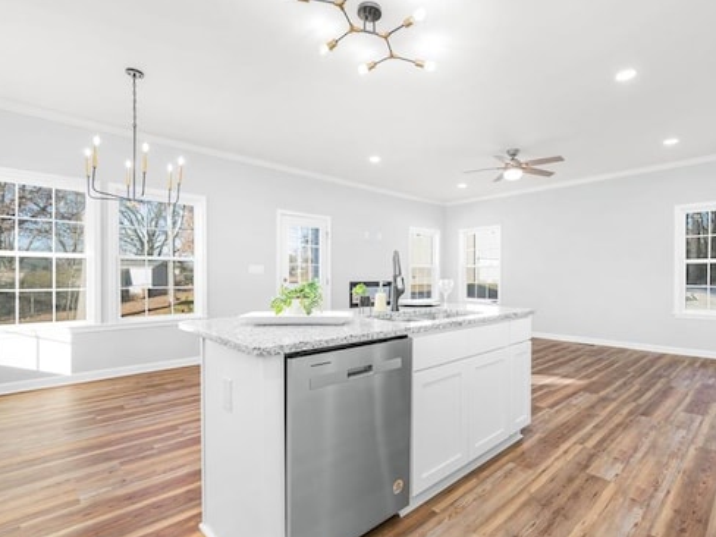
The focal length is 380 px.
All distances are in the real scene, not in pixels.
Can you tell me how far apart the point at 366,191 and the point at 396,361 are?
563 centimetres

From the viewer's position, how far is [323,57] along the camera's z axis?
9.79 feet

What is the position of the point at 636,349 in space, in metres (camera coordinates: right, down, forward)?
(4.26, 1.24, 5.43)

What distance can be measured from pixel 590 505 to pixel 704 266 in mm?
4972

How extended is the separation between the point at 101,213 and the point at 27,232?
65cm

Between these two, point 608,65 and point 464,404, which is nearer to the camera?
point 464,404

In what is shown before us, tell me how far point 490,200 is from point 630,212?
2.51 metres

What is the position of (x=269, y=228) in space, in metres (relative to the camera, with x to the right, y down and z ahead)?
(-1.26, -0.58, 5.76)

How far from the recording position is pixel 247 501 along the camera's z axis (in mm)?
1502

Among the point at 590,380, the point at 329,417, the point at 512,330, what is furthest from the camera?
the point at 590,380

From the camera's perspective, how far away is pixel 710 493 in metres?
1.88

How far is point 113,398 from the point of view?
3.82m

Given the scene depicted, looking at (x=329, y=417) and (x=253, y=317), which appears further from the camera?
(x=253, y=317)

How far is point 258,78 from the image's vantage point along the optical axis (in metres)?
3.35

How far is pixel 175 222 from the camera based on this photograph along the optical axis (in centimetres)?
505

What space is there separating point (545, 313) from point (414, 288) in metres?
2.59

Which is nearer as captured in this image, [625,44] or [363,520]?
[363,520]

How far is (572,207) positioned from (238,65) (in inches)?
220

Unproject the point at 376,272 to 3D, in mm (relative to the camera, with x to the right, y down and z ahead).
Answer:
(378, 78, 7123)

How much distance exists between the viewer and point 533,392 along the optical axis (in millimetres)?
3640

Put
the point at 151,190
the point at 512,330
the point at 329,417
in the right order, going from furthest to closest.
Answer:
the point at 151,190, the point at 512,330, the point at 329,417

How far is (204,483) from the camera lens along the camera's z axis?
182 centimetres

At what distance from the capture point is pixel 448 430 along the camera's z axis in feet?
6.58
